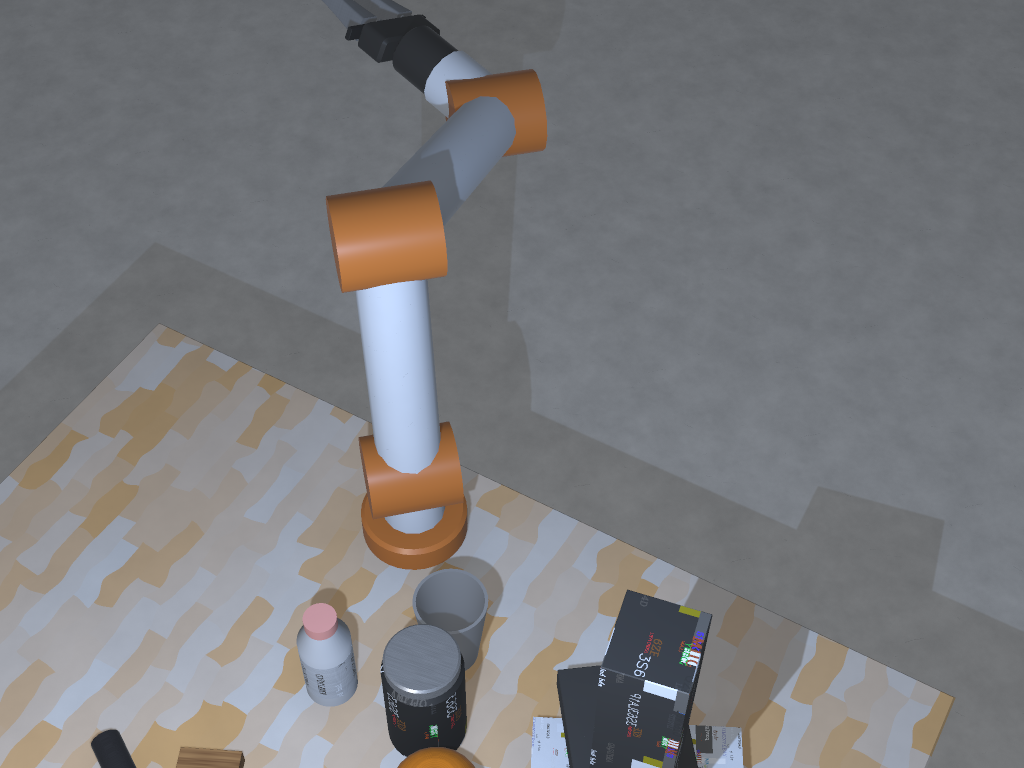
greater camera distance (the box at pixel (648,683), the bottle at pixel (326,656)): the bottle
greater camera distance (the cup at pixel (454,608), pixel (168,241)): pixel (168,241)
greater camera distance (the jar at pixel (424,689), pixel (828,37)): pixel (828,37)
greater camera distance (pixel (594,688), pixel (578,356)): pixel (578,356)
greater camera distance (pixel (454,657), pixel (724,399)): pixel (724,399)
pixel (577,38) range from camera: 9.9 feet
